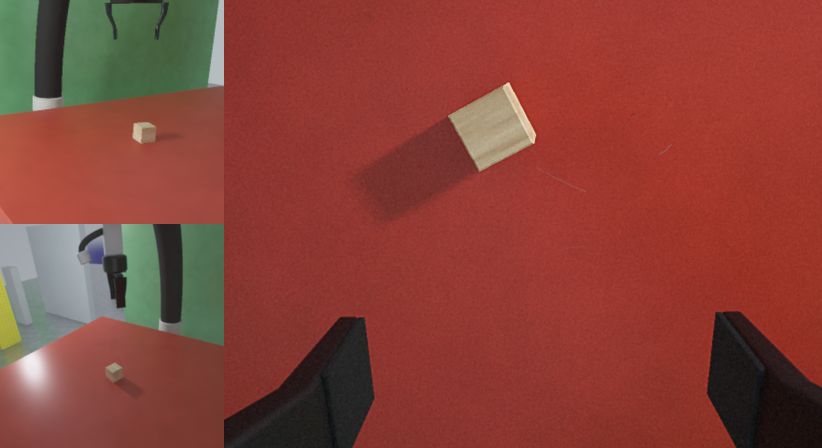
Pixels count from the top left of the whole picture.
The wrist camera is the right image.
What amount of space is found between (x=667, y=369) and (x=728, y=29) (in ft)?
0.707

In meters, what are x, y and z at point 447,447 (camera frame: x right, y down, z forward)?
(-0.055, 0.163, 0.374)

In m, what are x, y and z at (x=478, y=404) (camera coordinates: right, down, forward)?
(-0.031, 0.127, 0.361)

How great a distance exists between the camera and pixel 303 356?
35.7 centimetres

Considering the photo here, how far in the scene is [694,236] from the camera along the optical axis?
31.4cm

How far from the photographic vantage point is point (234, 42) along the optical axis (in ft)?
0.961

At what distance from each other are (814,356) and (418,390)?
10.56 inches

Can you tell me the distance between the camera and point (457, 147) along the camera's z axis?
305mm

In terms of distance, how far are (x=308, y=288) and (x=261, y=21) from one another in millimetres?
165

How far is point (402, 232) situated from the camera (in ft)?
1.062

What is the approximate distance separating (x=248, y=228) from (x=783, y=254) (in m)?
0.337

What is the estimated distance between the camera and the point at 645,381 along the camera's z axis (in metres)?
0.348

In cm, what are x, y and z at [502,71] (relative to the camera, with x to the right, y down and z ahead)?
(-1.2, -8.7, 29.0)

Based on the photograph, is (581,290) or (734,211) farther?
(581,290)

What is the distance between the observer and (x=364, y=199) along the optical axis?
318 millimetres

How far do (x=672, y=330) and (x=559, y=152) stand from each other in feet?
0.459

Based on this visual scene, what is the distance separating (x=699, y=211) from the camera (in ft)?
1.013

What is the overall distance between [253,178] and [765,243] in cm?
31.9

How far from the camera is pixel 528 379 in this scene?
35.2cm
